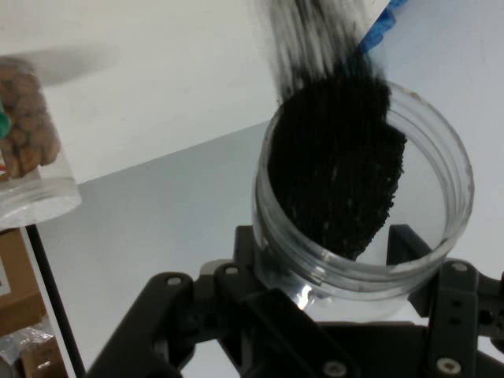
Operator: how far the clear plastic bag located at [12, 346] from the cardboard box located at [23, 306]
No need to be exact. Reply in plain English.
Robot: Around 5 inches, point to point.
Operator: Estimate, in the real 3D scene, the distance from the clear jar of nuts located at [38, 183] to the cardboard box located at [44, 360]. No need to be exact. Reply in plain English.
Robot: Around 43 inches, point to point.
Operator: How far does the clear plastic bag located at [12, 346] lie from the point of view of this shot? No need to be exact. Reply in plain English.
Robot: The camera is 49 inches from the clear plastic bag located at [12, 346].
